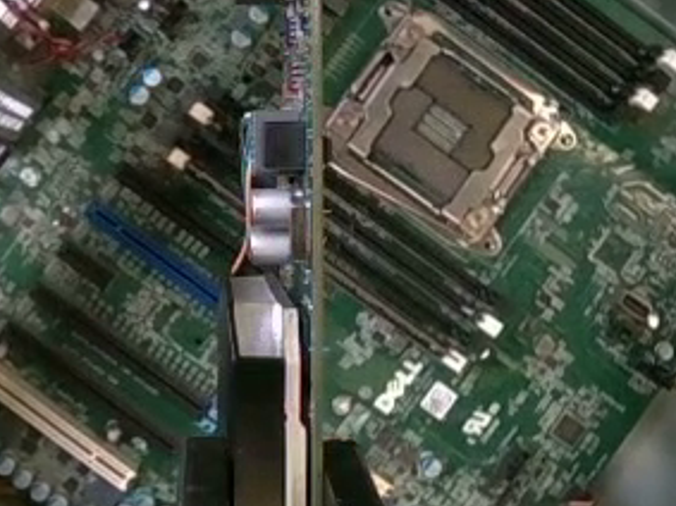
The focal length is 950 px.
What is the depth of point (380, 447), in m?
0.401
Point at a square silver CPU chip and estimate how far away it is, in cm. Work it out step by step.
Location: (438, 132)
Endpoints: (358, 79), (526, 175)
Apparent span = sqrt((526 - 358)**2 + (175 - 79)**2) = 193 px
Real span ~ 8.2 cm
Distance = focal length * real span / apparent span = 950 * 8.2 / 193 = 40.4 cm
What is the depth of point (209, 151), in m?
0.396
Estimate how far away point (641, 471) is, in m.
0.409
